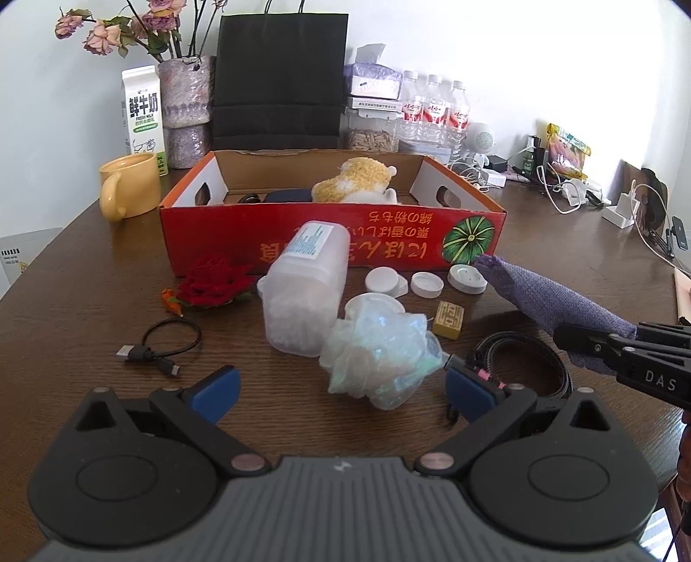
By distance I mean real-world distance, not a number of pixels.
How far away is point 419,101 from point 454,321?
0.602m

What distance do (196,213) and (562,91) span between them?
0.999 metres

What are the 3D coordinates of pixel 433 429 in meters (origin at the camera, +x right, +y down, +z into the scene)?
(0.054, 0.084, 0.174)

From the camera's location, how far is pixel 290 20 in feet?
1.465

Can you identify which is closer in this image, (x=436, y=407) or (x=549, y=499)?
(x=549, y=499)

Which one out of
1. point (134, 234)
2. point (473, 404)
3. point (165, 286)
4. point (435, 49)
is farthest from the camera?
point (435, 49)

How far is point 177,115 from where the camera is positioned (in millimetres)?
498

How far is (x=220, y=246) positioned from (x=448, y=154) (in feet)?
1.801

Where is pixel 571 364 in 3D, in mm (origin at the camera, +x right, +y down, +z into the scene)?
(193, 64, 218)

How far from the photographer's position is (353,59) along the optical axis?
58.4 centimetres

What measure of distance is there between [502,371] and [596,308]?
8.4 centimetres

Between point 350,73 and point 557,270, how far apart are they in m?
0.484

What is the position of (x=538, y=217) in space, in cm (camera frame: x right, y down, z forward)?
(36.2, -13.3, 51.2)

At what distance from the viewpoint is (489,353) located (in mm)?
208

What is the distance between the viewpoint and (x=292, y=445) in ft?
0.529

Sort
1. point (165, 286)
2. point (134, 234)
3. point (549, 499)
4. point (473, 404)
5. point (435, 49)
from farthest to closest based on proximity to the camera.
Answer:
point (435, 49) → point (134, 234) → point (165, 286) → point (473, 404) → point (549, 499)

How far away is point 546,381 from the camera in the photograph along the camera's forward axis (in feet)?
0.672

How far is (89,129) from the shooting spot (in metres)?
0.547

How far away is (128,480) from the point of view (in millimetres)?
45

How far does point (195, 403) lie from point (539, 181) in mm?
899

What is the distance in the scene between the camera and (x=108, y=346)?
0.198 m

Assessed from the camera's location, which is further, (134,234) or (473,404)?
(134,234)

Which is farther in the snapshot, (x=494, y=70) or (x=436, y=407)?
(x=494, y=70)
